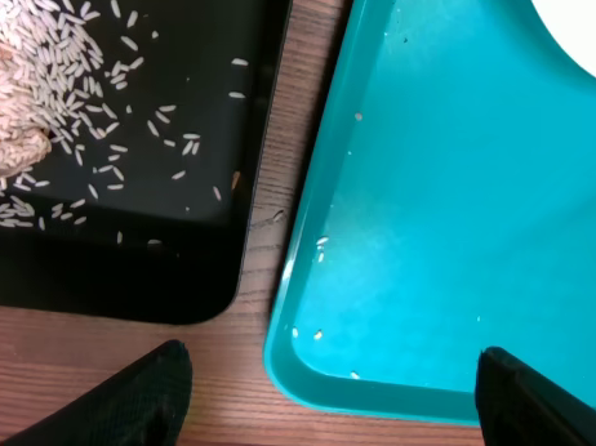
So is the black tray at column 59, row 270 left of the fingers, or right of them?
Left, as far as I can tell.
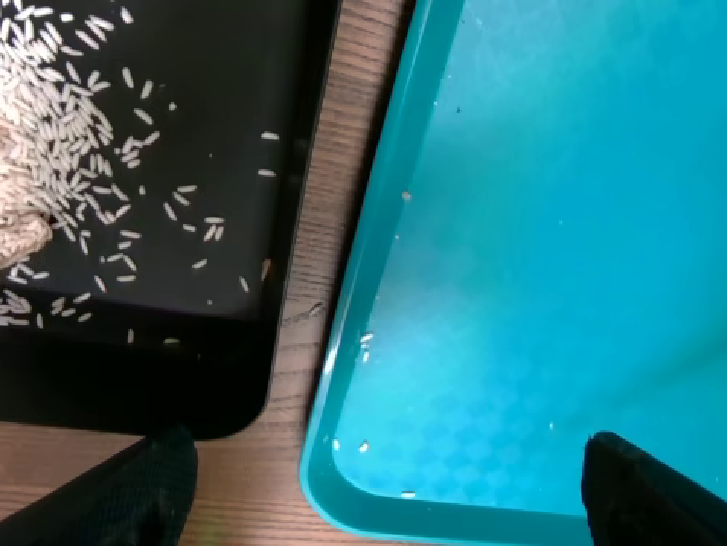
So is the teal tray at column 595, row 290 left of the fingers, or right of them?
Right, as far as I can tell.
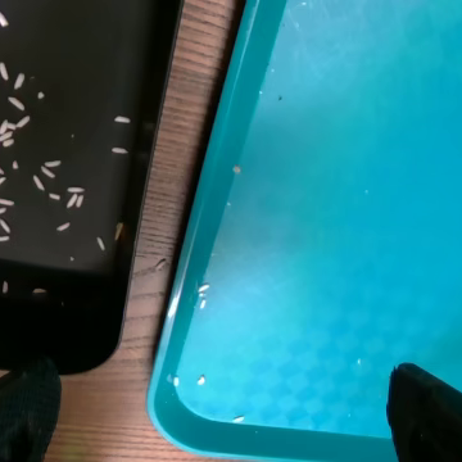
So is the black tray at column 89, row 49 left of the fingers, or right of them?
Left, as far as I can tell.
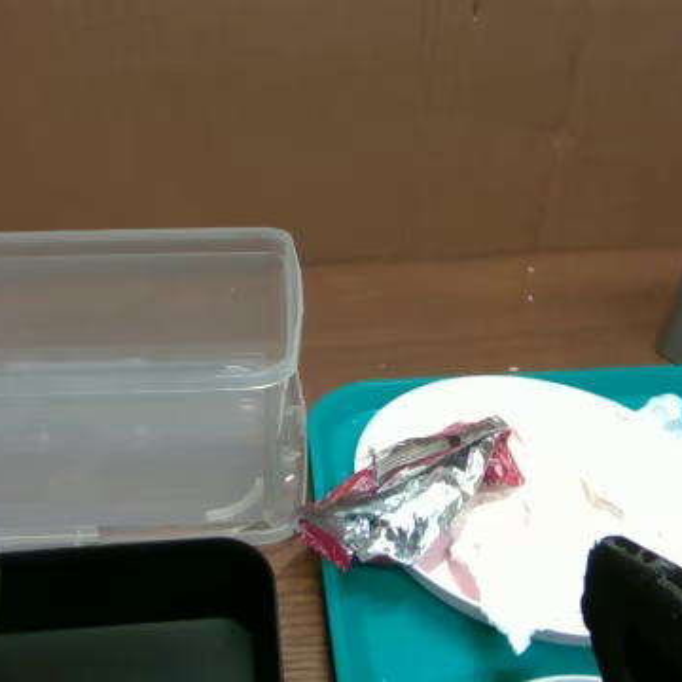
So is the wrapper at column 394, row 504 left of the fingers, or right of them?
Right, as far as I can tell.
